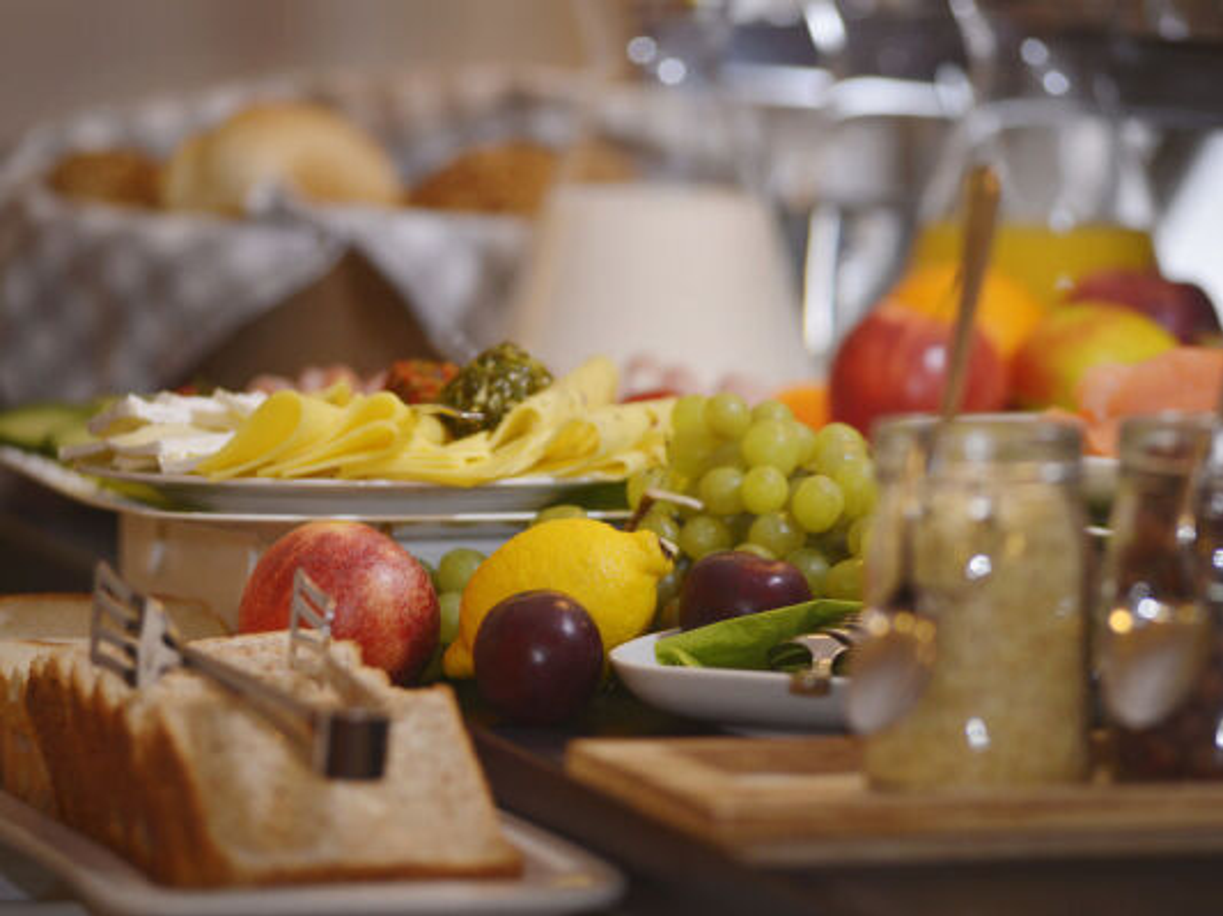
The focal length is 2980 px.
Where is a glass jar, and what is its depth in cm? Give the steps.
Pixel: (985, 600)
Opposite edges: (976, 416), (990, 783)
Size in the image = sqrt((990 - 976)**2 + (783 - 416)**2) = 367 px
True size ~ 11.9 cm
Depth = focal length * true size / size in the image = 2980 * 11.9 / 367 = 96.6 cm
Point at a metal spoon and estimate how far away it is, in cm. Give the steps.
Pixel: (898, 616)
Opposite edges: (870, 731), (990, 171)
Size in the image = sqrt((990 - 870)**2 + (731 - 171)**2) = 573 px
True size ~ 18.3 cm
Depth = focal length * true size / size in the image = 2980 * 18.3 / 573 = 95.2 cm
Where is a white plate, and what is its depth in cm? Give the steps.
Pixel: (352, 497)
Opposite edges: (76, 469), (604, 483)
Size in the image = sqrt((604 - 76)**2 + (483 - 469)**2) = 528 px
True size ~ 24.0 cm
Depth = focal length * true size / size in the image = 2980 * 24.0 / 528 = 135.5 cm
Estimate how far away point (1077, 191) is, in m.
1.849
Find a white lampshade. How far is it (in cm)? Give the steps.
Pixel: (661, 283)
Opposite edges: (528, 262), (795, 306)
Size in the image = sqrt((795 - 528)**2 + (306 - 262)**2) = 271 px
True size ~ 17.9 cm
Depth = focal length * true size / size in the image = 2980 * 17.9 / 271 = 196.8 cm
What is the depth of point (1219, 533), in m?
0.982
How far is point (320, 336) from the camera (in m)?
2.513
